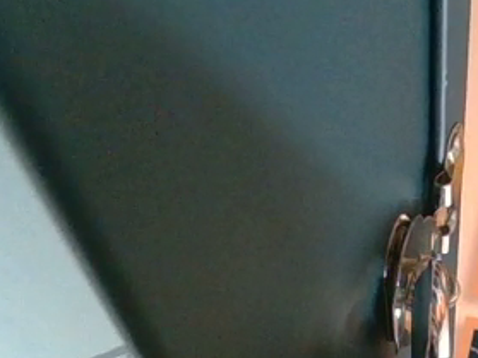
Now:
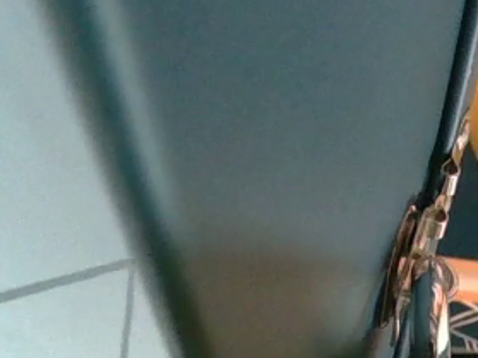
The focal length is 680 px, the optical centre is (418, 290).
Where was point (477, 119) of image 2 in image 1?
out of view
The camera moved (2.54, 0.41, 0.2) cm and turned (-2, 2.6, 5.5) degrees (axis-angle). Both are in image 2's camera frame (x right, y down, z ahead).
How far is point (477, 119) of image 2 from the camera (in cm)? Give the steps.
Same point in image 1: out of view, so can't triangulate
Estimated depth ≈ 68.2 cm
